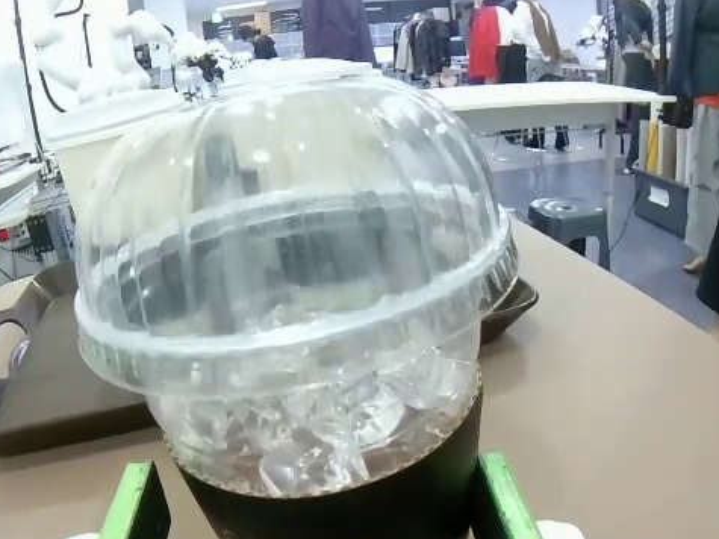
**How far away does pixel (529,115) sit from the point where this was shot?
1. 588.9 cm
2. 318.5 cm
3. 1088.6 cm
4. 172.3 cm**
4

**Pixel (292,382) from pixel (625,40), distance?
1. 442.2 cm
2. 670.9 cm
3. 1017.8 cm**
1

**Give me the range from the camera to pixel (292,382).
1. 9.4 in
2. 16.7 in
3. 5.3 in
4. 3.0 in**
4

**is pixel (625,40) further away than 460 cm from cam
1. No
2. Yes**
1

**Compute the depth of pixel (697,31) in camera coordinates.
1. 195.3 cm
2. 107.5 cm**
1

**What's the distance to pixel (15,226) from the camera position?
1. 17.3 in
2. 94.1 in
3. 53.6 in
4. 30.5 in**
2

